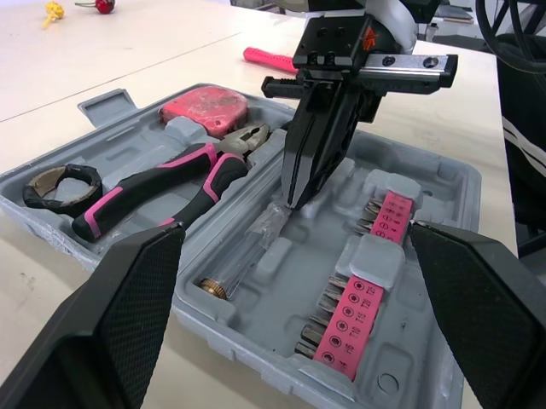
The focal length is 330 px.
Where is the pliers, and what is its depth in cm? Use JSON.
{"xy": [157, 190], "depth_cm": 20.8}
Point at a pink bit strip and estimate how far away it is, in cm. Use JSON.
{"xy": [358, 295], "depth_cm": 15.3}
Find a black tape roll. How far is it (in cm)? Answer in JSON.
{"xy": [59, 183], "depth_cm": 21.0}
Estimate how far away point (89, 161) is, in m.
0.231
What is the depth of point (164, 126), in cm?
27.2
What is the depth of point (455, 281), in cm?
7.8
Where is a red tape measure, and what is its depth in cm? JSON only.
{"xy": [205, 108], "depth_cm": 28.2}
